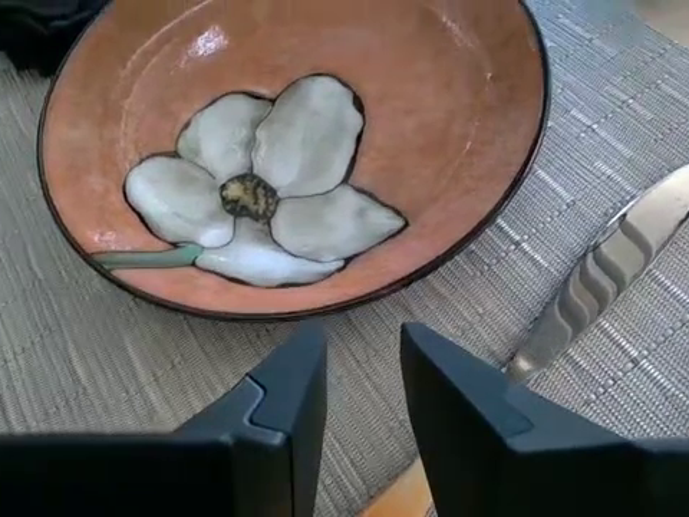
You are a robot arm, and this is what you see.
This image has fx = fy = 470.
The knife at (610, 262) is at a depth of 6.9 in.
Of point (174, 127) and point (666, 368), the one farther from the camera is point (174, 127).
Point (452, 450) sits 2.9 in from the camera.
Point (570, 346) appears at a camera distance of 6.5 in.
The straight-line distance between point (553, 354) and the knife at (610, 262) is 1.7 in.
In camera coordinates, point (553, 354) has a depth of 6.5 in.
The estimated depth of point (408, 219) from the camera is 7.0 in.
